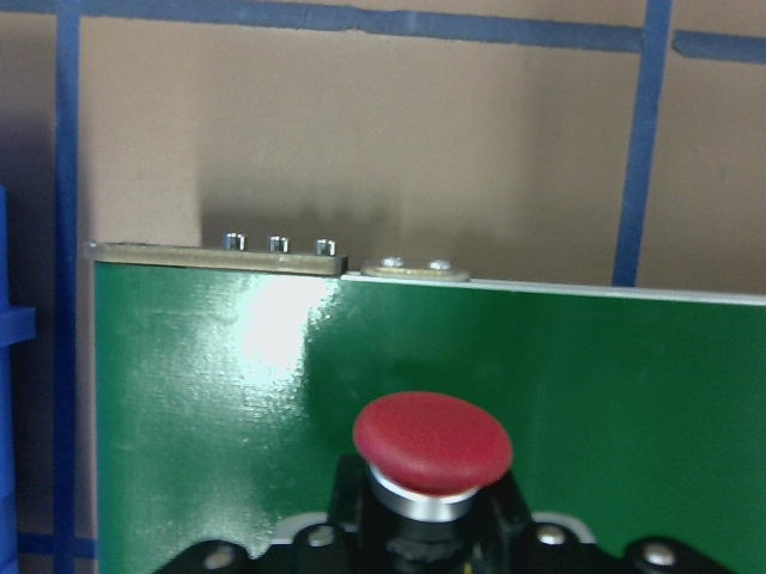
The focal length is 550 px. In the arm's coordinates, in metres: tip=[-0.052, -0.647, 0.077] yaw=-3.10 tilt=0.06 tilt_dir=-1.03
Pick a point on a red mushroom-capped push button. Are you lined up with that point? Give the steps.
Red mushroom-capped push button: pixel (432, 443)
Going straight down, the gripper lands at: (421, 407)
Offset right in the picture ≈ -0.001 m
Offset up in the picture ≈ 0.025 m, after correcting for the viewing angle (in raw pixels, the point is below the landing spot)
Picture right, in the arm's axes = (cos(yaw), sin(yaw)) = (cos(-3.10), sin(-3.10)) = (-0.999, -0.042)
Picture up, in the arm's axes = (-sin(yaw), cos(yaw)) = (0.042, -0.999)
Move = offset right · picture right + offset up · picture up = -0.001 · (-0.999, -0.042) + 0.025 · (0.042, -0.999) = (0.002, -0.025) m
Goal = tip + move = (-0.052, -0.647) + (0.002, -0.025) = (-0.050, -0.672) m
Length of the move = √(0.002² + (-0.025)²) = 0.025 m
Lined up (within 0.02 m)? 0.025 ≥ 0.02, so no
